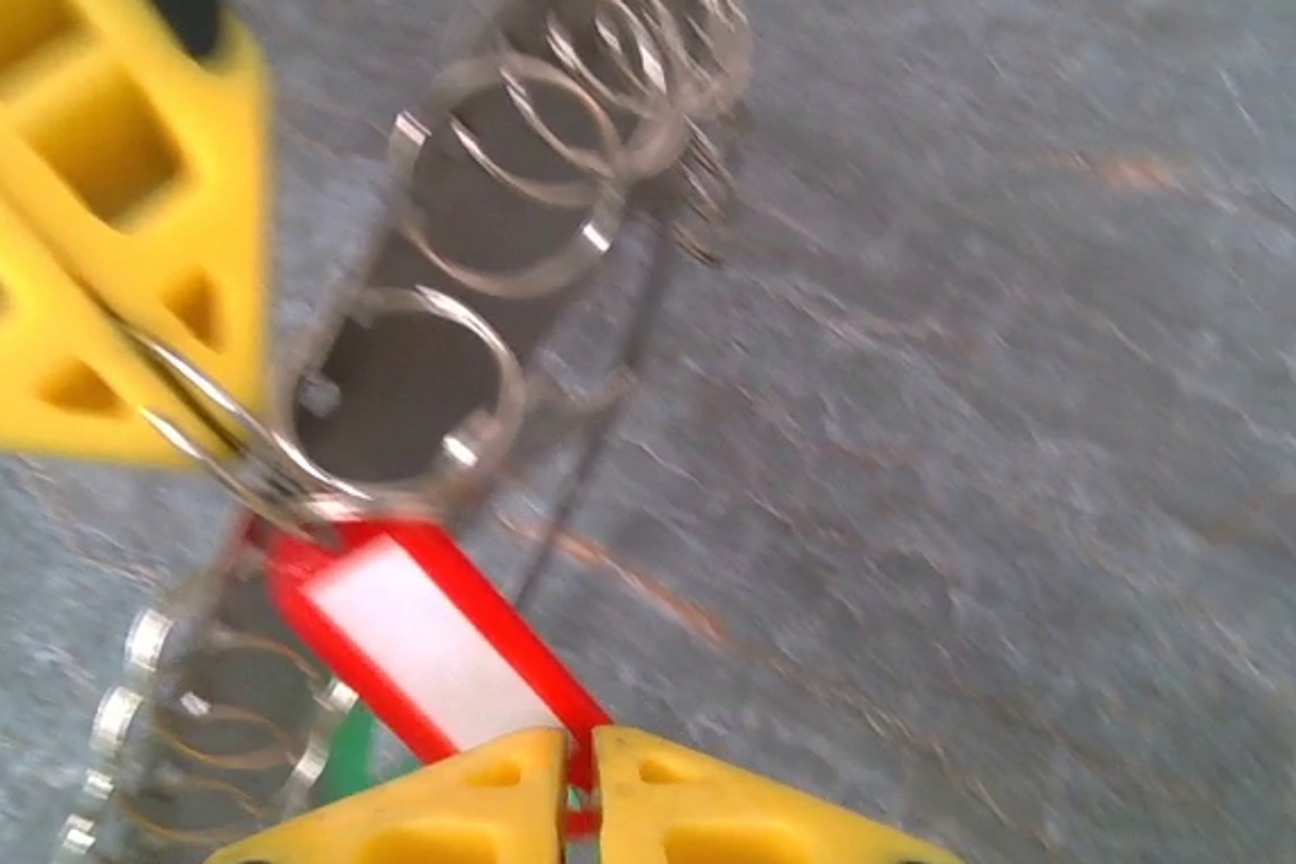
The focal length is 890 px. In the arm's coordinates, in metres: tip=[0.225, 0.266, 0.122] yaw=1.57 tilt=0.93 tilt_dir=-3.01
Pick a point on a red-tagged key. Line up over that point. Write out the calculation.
Red-tagged key: at (405, 621)
Going straight down, the gripper lands at: (671, 823)
Error right in the picture ≈ -0.016 m
Error up in the picture ≈ 0.013 m
Picture right, in the arm's axes = (cos(yaw), sin(yaw)) = (cos(1.57), sin(1.57)) = (0.001, 1.000)
Picture up, in the arm's axes = (-sin(yaw), cos(yaw)) = (-1.000, 0.001)
Move = error right * picture right + error up * picture up = -0.016 * (0.001, 1.000) + 0.013 * (-1.000, 0.001) = (-0.013, -0.016) m
Target = tip + move = (0.225, 0.266) + (-0.013, -0.016) = (0.212, 0.250) m
Length of the move = sqrt((-0.013)^2 + (-0.016)^2) = 0.021 m
Already lined up (within 0.02 m)? 0.021 >= 0.02, so no
